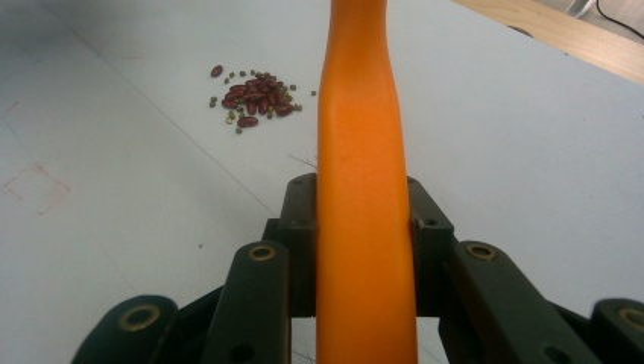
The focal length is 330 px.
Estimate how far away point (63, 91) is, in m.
0.280
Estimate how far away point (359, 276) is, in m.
0.074
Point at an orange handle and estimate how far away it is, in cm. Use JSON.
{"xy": [365, 261], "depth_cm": 7.6}
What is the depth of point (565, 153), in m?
0.251
